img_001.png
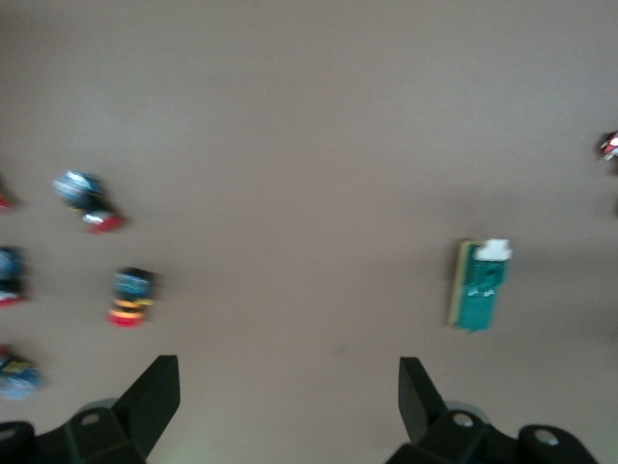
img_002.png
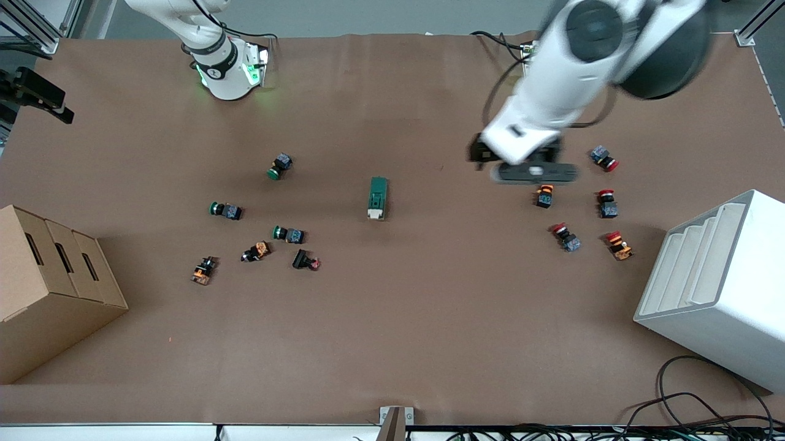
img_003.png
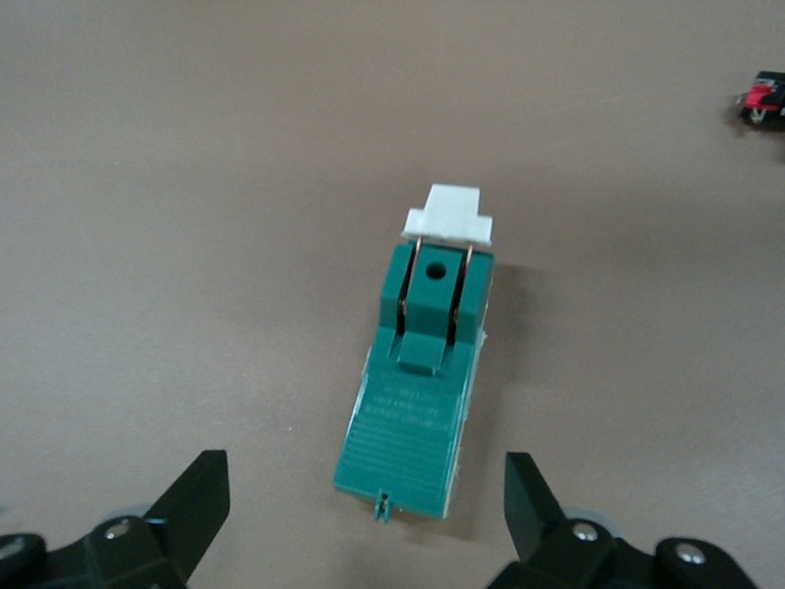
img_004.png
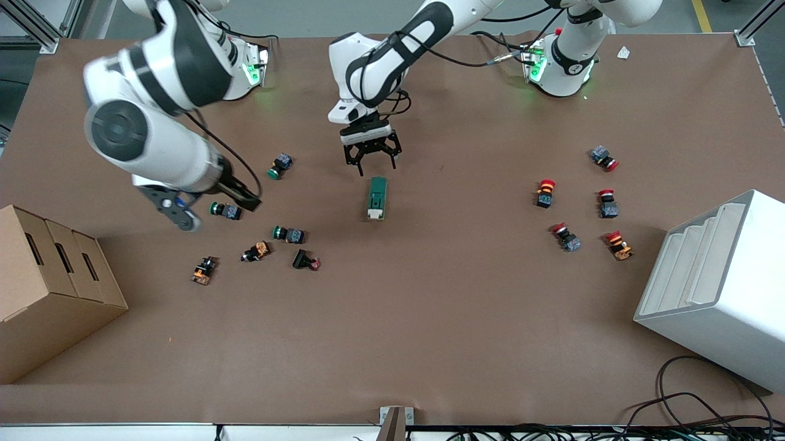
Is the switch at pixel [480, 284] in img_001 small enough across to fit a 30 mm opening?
Nope

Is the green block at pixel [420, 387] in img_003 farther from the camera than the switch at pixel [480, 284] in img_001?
Nope

